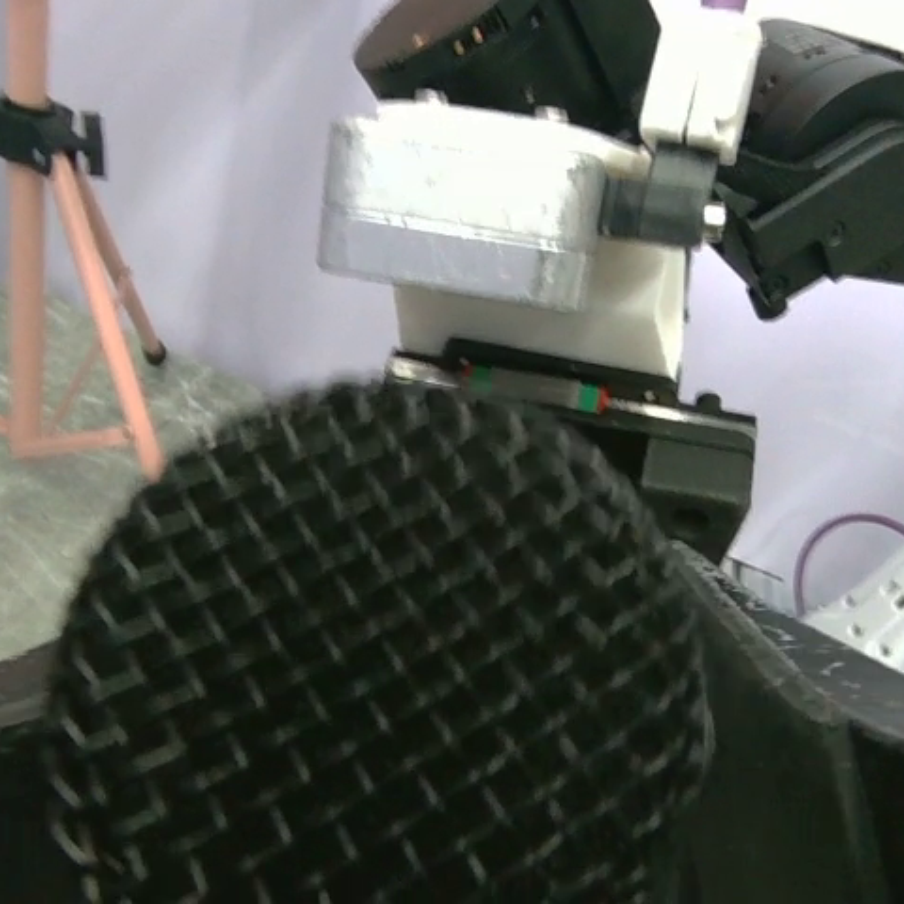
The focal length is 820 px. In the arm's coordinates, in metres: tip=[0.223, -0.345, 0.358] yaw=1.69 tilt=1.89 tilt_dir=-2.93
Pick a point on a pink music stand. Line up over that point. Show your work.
Pink music stand: pixel (16, 127)
Going straight down, the gripper lands at: (471, 552)
Error right in the image ≈ -0.246 m
Error up in the image ≈ 0.329 m
Image right, in the arm's axes = (cos(yaw), sin(yaw)) = (cos(1.69), sin(1.69)) = (-0.119, 0.993)
Image up, in the arm's axes = (-sin(yaw), cos(yaw)) = (-0.993, -0.119)
Move = error right × image right + error up × image up = -0.246 × (-0.119, 0.993) + 0.329 × (-0.993, -0.119) = (-0.297, -0.283) m
New position = tip + move = (0.223, -0.345) + (-0.297, -0.283) = (-0.074, -0.628) m
Length of the move = √((-0.297)² + (-0.283)²) = 0.410 m
Lined up before moving (within 0.02 m)? 0.410 ≥ 0.02, so no
